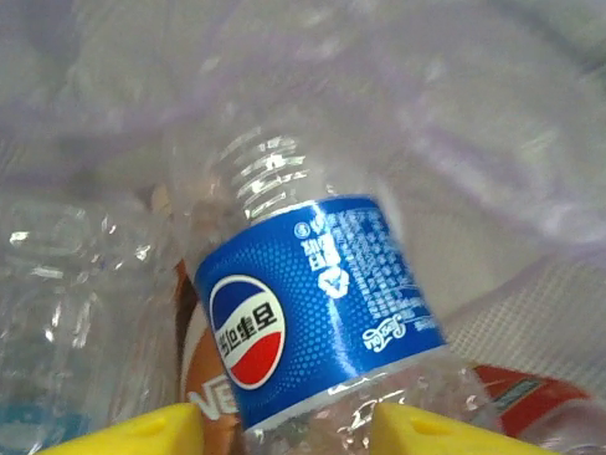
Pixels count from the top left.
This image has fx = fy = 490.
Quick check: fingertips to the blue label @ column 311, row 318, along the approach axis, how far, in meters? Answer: Depth-wise, along the approach, the blue label @ column 311, row 318 lies in front of the fingers by 0.016 m.
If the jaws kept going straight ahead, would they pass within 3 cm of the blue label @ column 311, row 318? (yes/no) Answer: yes
